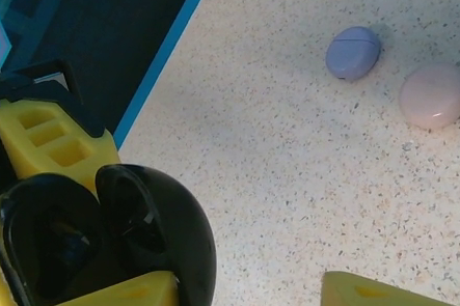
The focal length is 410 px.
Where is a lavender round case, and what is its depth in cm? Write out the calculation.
Pixel: (353, 53)
Opposite edges: (340, 78), (366, 27)
Apparent size = √((366 − 340)² + (78 − 27)²) = 57 px
Actual size ≈ 4.9 cm
Depth = focal length × actual size / apparent size = 410 × 4.9 / 57 = 35.2 cm
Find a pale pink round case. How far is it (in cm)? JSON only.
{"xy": [436, 94], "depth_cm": 27.9}
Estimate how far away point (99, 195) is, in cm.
9.9
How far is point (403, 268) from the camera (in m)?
0.273
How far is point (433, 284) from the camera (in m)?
0.255
